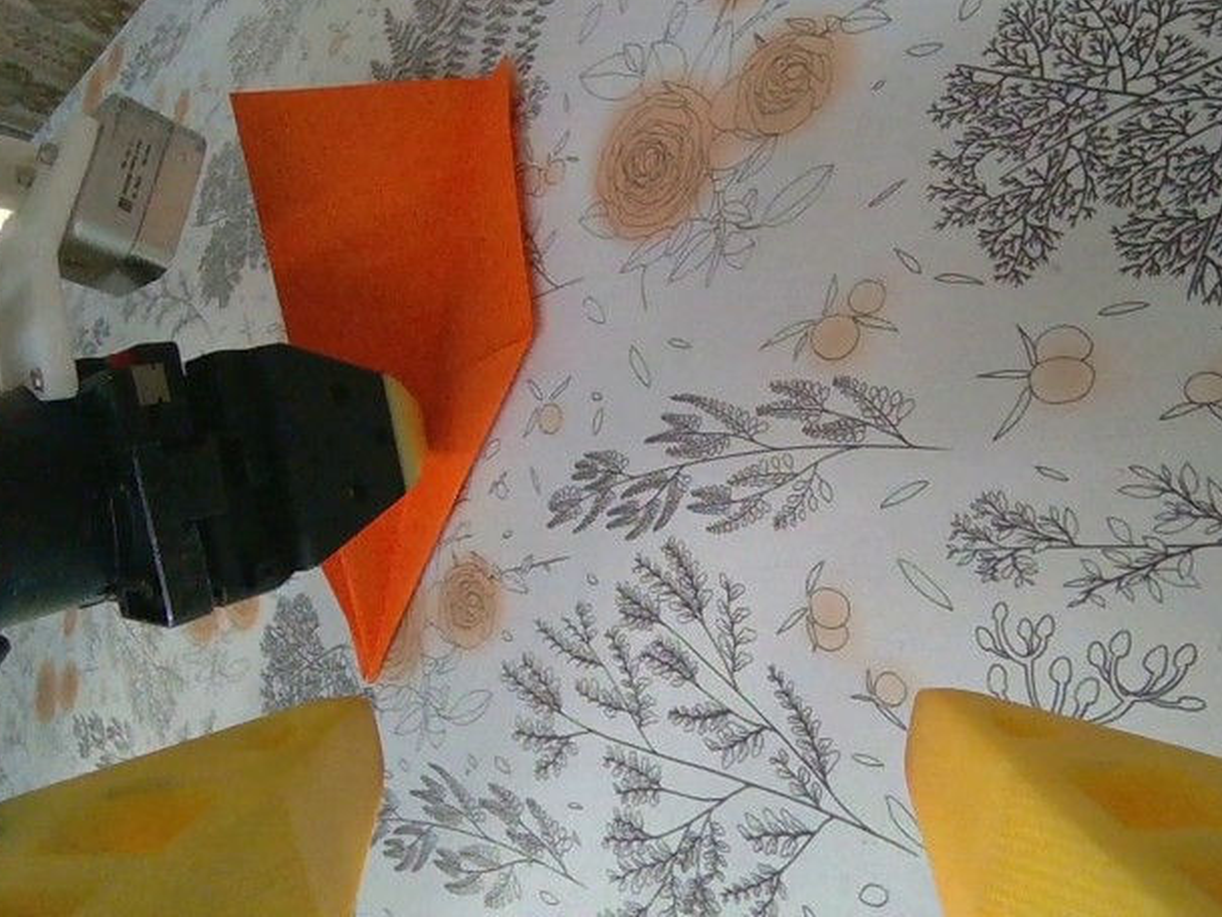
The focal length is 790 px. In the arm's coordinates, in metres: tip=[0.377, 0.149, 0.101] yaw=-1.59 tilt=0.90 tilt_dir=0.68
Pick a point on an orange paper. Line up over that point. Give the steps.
Orange paper: pixel (384, 184)
Going straight down, the gripper lands at: (910, 670)
Gap right in the image ~ -0.143 m
Gap up in the image ~ 0.146 m
Image right, in the arm's axes = (cos(yaw), sin(yaw)) = (cos(-1.59), sin(-1.59)) = (-0.019, -1.000)
Image up, in the arm's axes = (-sin(yaw), cos(yaw)) = (1.000, -0.019)
Move = gap right * image right + gap up * image up = -0.143 * (-0.019, -1.000) + 0.146 * (1.000, -0.019) = (0.149, 0.140) m
Target = tip + move = (0.377, 0.149) + (0.149, 0.140) = (0.526, 0.289) m
Distance to move = sqrt(0.149**2 + 0.140**2) = 0.204 m
Lined up to begin with (within 0.02 m)? 0.204 >= 0.02, so no
